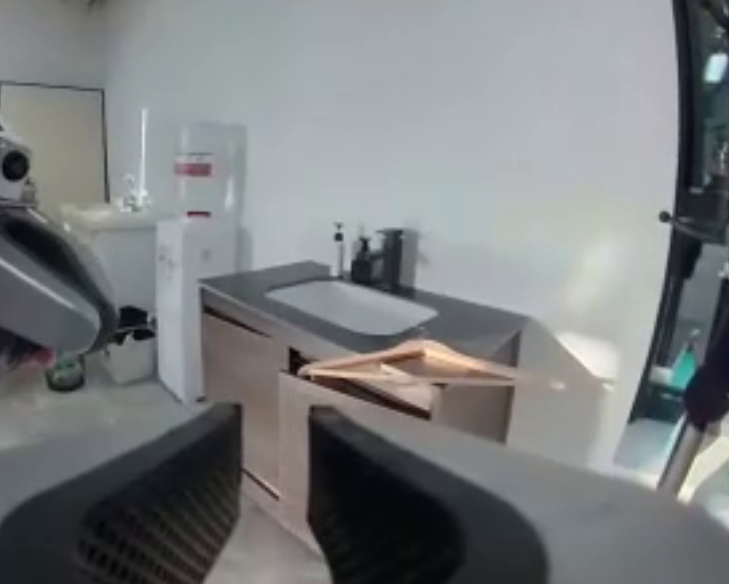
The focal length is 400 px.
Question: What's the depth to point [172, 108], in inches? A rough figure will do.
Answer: 78

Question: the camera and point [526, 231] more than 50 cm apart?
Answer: yep

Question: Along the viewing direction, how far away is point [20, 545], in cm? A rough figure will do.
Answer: 5

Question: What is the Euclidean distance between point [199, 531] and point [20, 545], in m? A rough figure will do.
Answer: 0.05

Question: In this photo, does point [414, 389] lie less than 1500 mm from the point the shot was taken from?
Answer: yep

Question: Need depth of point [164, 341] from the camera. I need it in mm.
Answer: 1771

